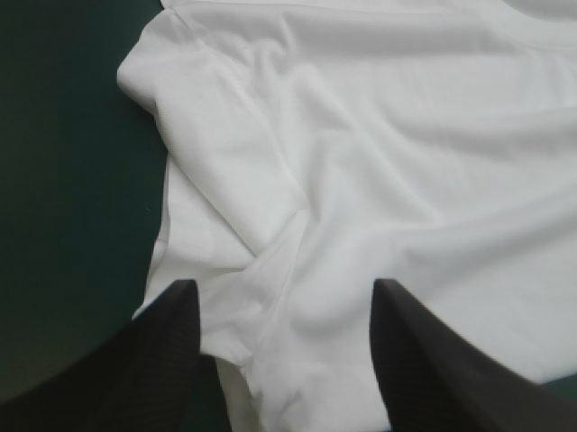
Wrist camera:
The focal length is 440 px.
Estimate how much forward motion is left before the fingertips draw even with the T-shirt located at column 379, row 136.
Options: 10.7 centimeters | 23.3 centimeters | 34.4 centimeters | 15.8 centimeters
15.8 centimeters
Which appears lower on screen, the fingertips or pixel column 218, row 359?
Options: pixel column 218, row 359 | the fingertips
pixel column 218, row 359
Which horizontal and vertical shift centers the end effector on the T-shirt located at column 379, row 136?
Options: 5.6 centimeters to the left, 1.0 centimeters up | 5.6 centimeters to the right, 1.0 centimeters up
5.6 centimeters to the right, 1.0 centimeters up
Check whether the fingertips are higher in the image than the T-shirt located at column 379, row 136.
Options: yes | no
no
